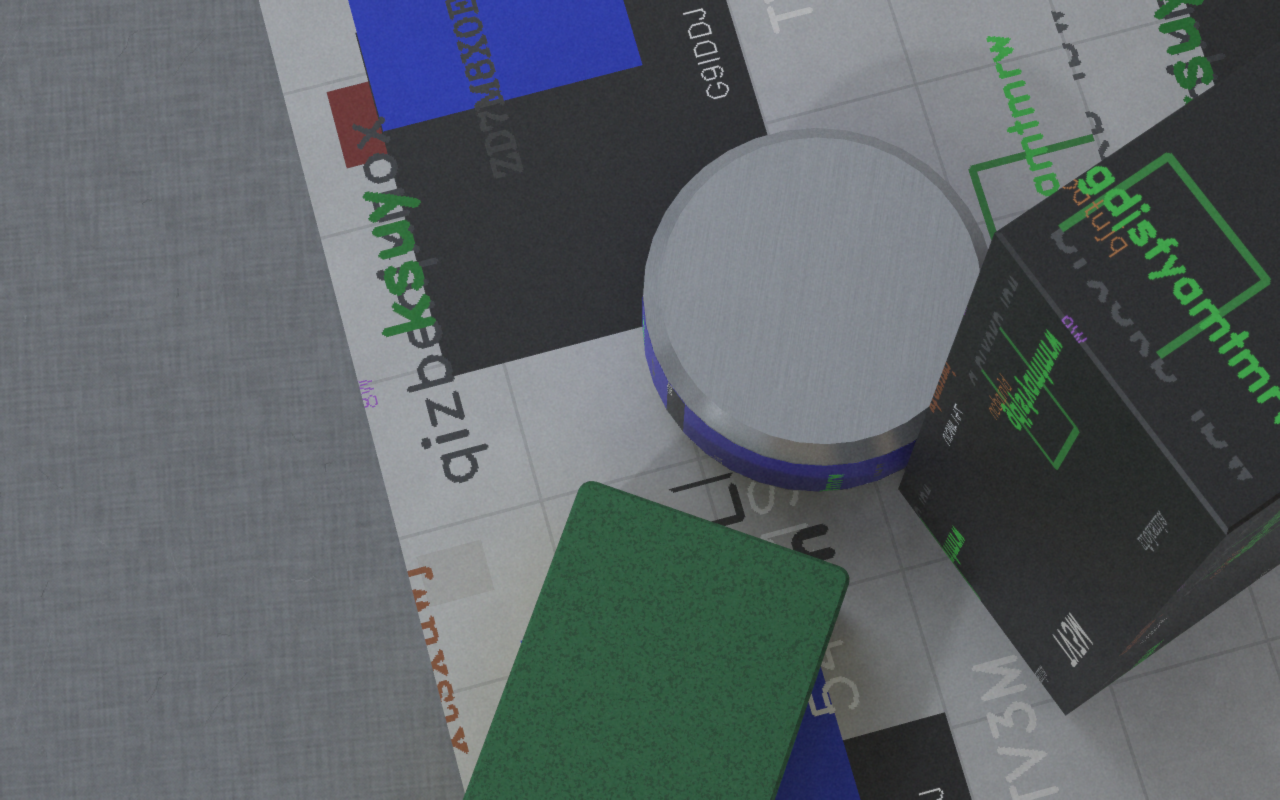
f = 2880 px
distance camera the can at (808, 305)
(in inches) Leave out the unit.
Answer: 27.1
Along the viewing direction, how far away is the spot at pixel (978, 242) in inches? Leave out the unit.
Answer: 27.3
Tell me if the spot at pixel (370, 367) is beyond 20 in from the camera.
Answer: yes
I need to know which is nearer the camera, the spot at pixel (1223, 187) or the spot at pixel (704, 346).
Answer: spot at pixel (1223, 187)
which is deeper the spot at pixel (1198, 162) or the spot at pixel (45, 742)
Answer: spot at pixel (45, 742)
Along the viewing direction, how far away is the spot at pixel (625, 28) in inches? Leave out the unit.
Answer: 29.3
